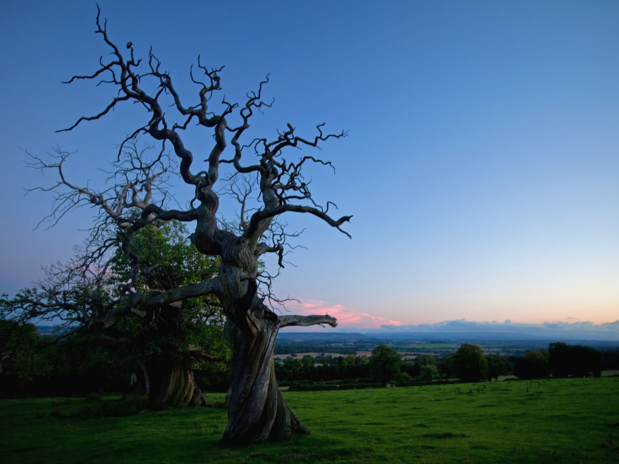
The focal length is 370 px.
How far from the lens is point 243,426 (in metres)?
12.0

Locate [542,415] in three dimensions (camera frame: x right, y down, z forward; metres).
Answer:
(10.99, 8.65, 17.08)

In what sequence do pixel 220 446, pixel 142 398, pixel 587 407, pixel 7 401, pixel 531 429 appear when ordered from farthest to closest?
pixel 7 401
pixel 142 398
pixel 587 407
pixel 531 429
pixel 220 446

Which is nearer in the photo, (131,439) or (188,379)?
(131,439)

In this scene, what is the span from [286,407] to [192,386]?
14.5m

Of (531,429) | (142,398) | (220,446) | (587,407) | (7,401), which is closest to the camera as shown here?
(220,446)

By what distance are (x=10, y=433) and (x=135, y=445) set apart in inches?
328

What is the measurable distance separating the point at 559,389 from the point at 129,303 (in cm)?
2902

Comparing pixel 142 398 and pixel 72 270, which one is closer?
pixel 72 270

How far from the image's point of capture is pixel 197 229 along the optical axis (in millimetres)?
13566

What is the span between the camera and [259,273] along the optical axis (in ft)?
49.4

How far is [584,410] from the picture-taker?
17.0 m

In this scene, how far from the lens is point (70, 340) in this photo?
66.4 feet

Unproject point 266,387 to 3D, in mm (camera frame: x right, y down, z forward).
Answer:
(-1439, 5235, 12433)

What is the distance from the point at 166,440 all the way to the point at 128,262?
12.7m

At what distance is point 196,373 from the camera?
35327mm

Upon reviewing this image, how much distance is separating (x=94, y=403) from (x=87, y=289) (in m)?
12.1

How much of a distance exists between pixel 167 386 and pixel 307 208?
17.7 m

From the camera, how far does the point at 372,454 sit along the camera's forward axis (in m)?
10.8

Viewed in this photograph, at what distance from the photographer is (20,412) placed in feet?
80.4

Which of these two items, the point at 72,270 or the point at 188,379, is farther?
the point at 188,379

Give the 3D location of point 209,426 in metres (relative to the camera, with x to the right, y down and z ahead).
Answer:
(-4.48, 8.79, 16.70)

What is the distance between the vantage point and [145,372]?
2451cm
